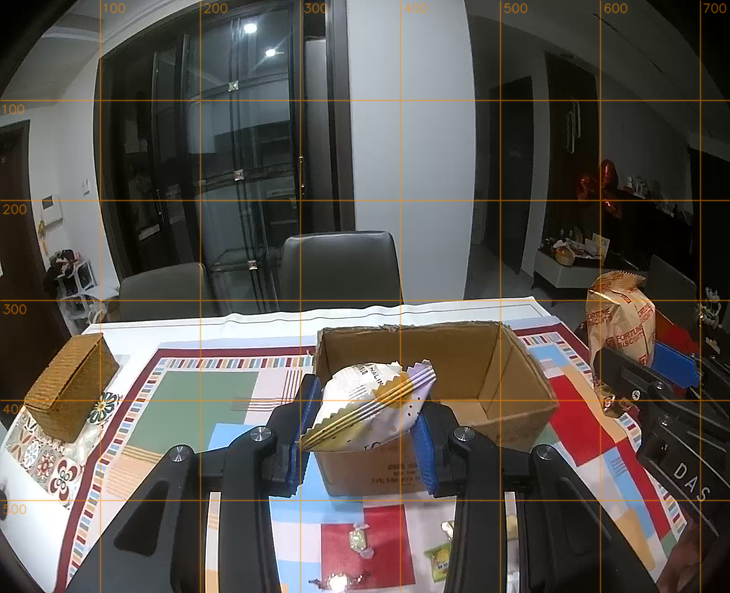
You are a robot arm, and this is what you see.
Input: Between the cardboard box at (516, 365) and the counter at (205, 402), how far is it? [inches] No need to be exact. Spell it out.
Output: Nineteen inches
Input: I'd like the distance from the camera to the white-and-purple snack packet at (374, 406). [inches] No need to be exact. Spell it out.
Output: Three inches
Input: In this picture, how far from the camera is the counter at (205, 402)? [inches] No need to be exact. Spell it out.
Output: Sixteen inches
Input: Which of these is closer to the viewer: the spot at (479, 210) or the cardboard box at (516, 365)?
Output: The cardboard box at (516, 365)
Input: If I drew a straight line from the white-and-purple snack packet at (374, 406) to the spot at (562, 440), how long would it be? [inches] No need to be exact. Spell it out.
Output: Sixteen inches
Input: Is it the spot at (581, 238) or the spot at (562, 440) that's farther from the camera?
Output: The spot at (581, 238)
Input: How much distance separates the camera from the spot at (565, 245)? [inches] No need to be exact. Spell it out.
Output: Seventy-two inches
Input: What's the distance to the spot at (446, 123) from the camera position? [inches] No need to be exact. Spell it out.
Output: Forty-one inches
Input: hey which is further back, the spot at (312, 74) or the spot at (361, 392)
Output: The spot at (312, 74)
